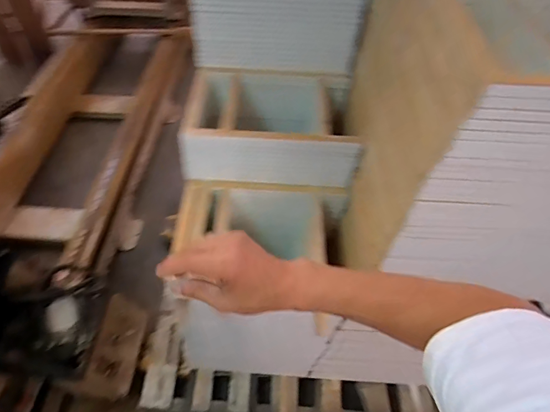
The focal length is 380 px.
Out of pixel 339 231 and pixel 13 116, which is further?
pixel 13 116

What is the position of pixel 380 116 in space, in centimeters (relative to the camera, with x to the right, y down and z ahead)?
(20.7, -17.8, 76.2)

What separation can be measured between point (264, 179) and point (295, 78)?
344 mm

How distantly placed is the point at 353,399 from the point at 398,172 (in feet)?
3.312

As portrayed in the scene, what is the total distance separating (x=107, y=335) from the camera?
121.2cm

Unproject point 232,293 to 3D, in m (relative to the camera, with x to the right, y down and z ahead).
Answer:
(-0.043, 0.087, 0.374)

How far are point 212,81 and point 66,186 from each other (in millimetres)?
1361

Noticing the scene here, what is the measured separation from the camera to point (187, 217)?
876mm

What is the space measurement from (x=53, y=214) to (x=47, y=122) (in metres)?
0.668

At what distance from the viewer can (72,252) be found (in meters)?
1.384

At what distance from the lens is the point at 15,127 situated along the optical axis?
194.1cm

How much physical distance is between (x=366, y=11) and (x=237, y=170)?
0.494m

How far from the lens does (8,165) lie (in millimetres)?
1847

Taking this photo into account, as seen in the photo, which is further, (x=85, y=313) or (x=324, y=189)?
(x=85, y=313)

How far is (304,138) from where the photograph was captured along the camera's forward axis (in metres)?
0.869

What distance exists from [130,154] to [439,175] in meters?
1.688

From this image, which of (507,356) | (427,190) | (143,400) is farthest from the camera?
(143,400)

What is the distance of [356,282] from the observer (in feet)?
1.274

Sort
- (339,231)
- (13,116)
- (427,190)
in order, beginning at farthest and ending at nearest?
(13,116), (339,231), (427,190)

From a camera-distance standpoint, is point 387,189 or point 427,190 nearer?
point 427,190

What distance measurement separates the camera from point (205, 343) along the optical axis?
4.486 ft

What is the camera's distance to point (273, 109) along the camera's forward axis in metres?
1.145

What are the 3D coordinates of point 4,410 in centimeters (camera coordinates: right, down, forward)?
(-75.2, 57.0, 101.0)
